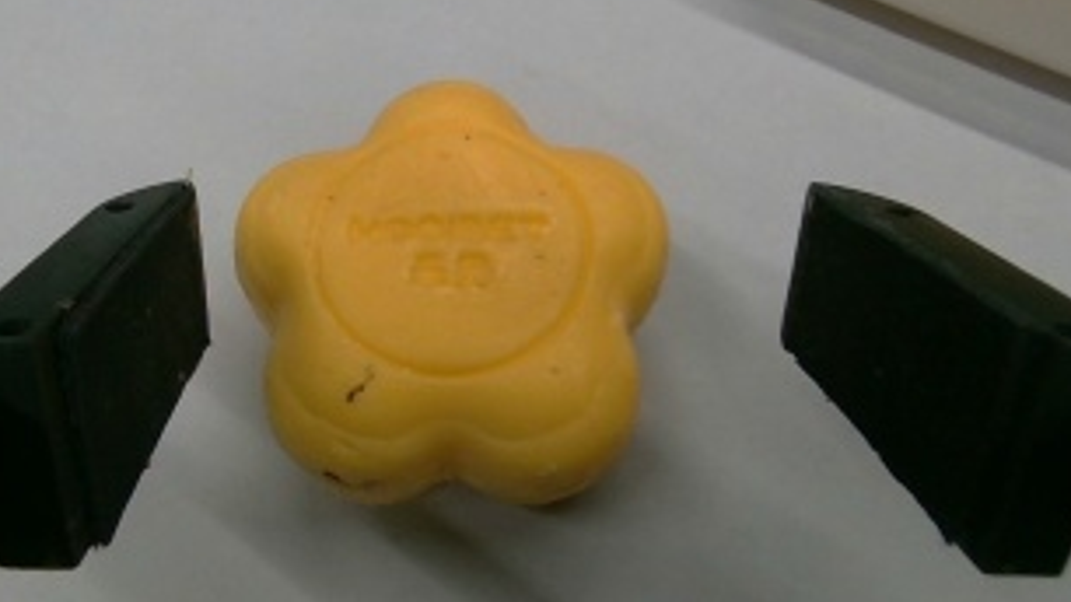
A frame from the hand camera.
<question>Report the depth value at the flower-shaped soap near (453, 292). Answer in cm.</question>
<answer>approx. 10.2 cm</answer>
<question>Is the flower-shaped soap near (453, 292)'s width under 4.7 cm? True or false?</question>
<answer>false</answer>
